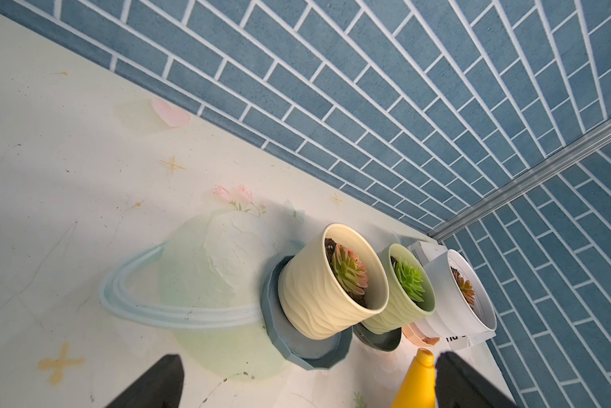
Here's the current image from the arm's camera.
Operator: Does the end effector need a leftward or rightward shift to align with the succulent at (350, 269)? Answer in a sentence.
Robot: The succulent at (350, 269) lies to the gripper's right.
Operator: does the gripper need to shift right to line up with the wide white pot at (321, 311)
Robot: yes
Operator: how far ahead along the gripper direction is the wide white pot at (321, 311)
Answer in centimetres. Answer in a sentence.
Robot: The approach-axis offset between the TCP and the wide white pot at (321, 311) is 14.1 cm.
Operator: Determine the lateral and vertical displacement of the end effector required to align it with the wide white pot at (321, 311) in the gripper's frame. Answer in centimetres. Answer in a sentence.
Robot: In gripper coordinates, pointing the fingers straight at the wide white pot at (321, 311) calls for a shift of 1.4 cm right and 13.0 cm down.
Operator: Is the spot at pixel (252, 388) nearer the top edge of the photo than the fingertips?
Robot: No.
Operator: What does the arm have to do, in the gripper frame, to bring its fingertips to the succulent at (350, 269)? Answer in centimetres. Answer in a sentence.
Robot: In gripper coordinates, the offset from the fingertips to the succulent at (350, 269) is 4.8 cm right, 11.0 cm down and 17.8 cm forward.
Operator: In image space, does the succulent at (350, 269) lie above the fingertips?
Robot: Yes.
